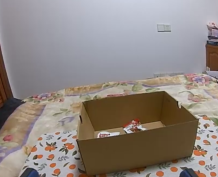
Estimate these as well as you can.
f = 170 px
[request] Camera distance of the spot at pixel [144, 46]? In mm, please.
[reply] 1933
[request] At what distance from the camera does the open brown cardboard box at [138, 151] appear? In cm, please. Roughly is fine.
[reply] 38
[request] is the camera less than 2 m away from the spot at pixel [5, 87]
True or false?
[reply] True.
